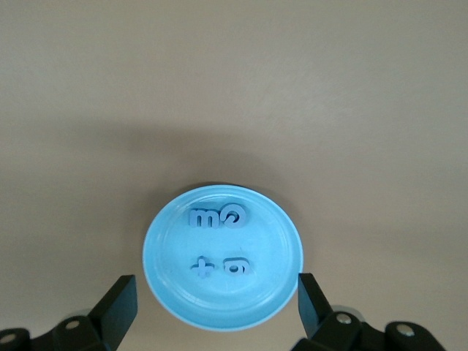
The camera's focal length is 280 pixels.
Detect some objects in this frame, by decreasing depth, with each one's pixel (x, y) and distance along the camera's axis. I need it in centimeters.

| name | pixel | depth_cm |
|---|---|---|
| blue plastic plate | [217, 257] | 36.4 |
| blue toy letter | [237, 266] | 36.1 |
| blue toy letter | [204, 217] | 34.7 |
| blue toy letter | [233, 216] | 34.7 |

